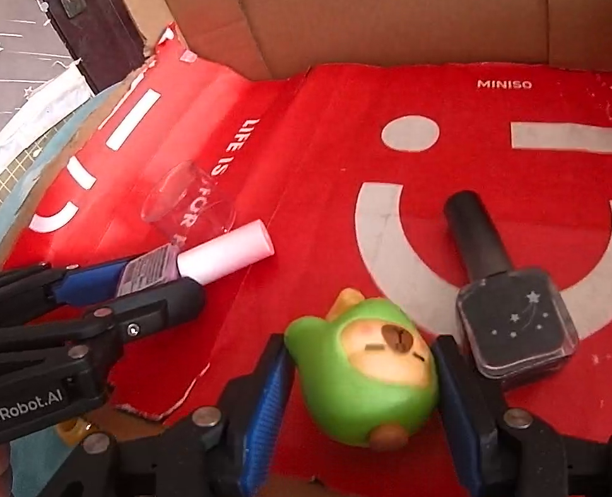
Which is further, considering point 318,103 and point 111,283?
point 318,103

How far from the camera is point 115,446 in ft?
0.234

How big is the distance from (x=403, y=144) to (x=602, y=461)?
0.174 meters

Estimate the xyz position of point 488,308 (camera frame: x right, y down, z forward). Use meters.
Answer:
(0.055, 0.018, 0.107)

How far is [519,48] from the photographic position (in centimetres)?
19.6

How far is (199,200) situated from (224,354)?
79mm

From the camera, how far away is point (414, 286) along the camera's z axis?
0.472 ft

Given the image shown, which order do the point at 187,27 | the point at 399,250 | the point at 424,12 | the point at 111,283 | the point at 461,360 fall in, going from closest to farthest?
the point at 461,360 < the point at 399,250 < the point at 111,283 < the point at 424,12 < the point at 187,27

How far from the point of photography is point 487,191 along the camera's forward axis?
0.160 m

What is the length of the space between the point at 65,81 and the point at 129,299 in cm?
85.9

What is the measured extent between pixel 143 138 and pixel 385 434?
0.832ft

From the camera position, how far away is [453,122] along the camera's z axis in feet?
0.643

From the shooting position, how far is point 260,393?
0.090m

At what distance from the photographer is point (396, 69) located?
9.66 inches

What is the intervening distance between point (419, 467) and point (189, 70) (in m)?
0.315

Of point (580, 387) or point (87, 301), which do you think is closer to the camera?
point (580, 387)

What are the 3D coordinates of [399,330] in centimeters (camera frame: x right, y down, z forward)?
(2.5, 2.2, 10.0)

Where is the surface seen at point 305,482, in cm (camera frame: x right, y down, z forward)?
(-0.2, 7.3, 10.6)

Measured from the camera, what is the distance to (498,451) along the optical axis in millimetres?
65

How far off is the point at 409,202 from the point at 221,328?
10.0 centimetres

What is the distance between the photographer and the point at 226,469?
0.069m

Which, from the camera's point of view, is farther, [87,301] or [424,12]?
[424,12]

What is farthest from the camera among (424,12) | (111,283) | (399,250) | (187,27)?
(187,27)
